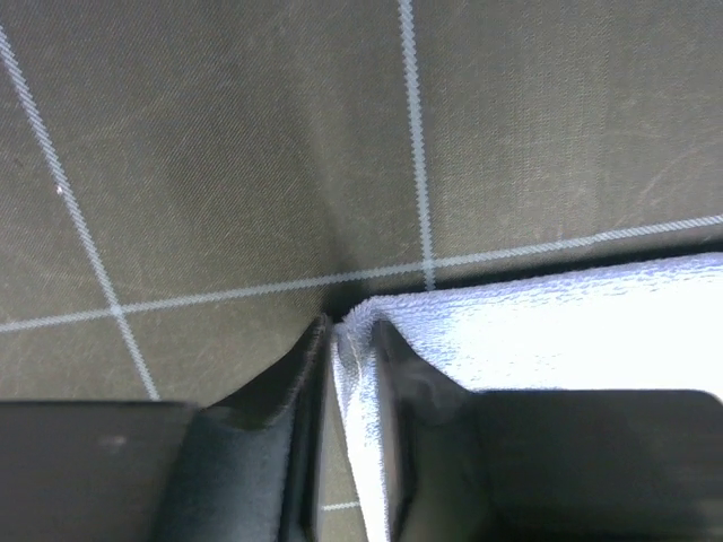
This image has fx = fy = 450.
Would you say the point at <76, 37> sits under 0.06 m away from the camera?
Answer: No
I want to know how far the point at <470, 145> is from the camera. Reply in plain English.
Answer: Estimated at 0.129 m.
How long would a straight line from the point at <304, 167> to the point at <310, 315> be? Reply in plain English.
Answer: Roughly 0.050 m in a straight line.
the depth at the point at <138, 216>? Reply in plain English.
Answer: Depth: 0.134 m.
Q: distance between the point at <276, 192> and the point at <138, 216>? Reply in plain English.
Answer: It comes to 0.043 m.
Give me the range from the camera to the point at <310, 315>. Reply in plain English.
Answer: That's 0.151 m.
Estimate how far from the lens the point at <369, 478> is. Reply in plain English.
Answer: 0.179 m or so.
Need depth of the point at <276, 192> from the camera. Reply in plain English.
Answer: The camera is 0.132 m from the point at <276, 192>.
